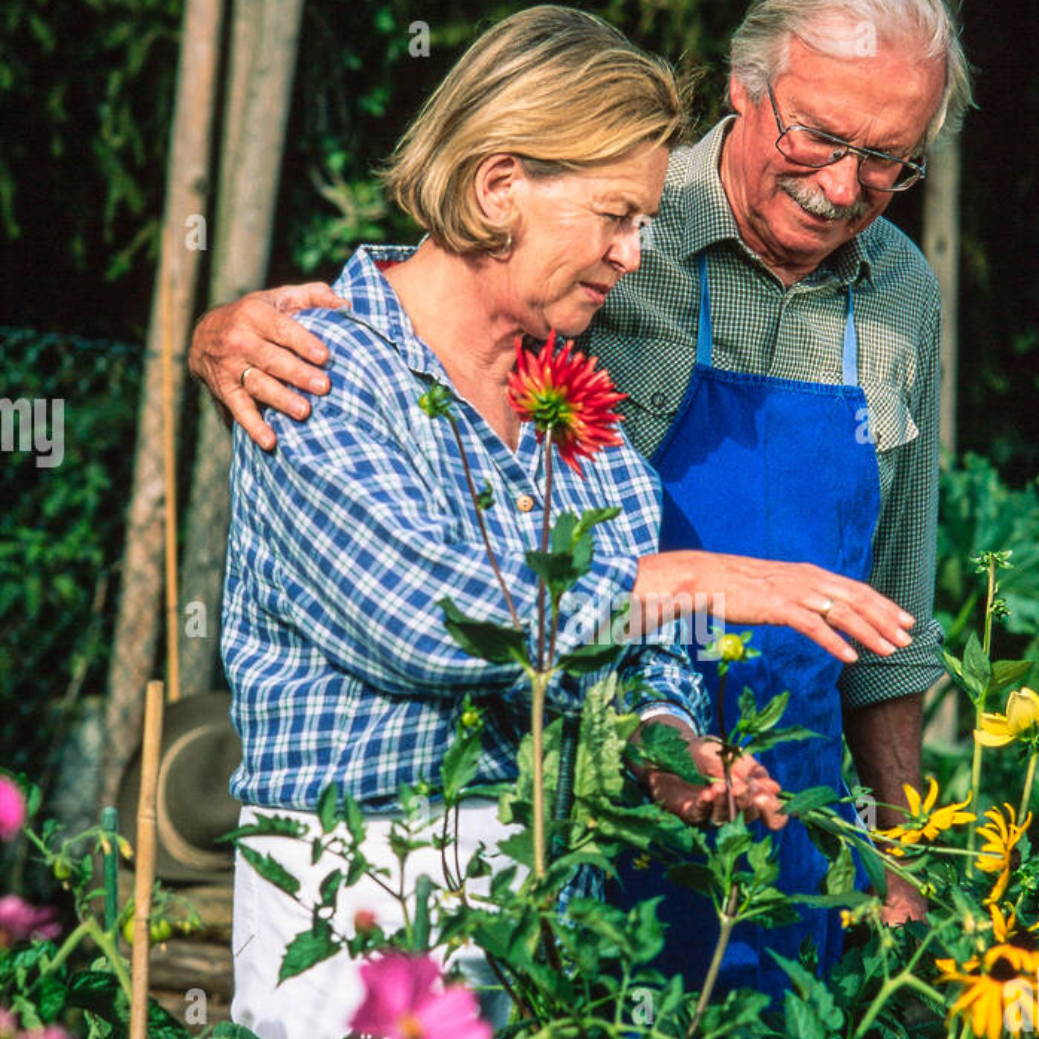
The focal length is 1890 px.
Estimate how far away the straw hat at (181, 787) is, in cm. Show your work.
Endpoints: (184, 696), (181, 883)
True size: about 35.9 cm
Apparent size = sqrt((184 - 181)^2 + (883 - 696)^2) = 187 px
Depth = focal length * true size / apparent size = 1890 * 35.9 / 187 = 362.8 cm
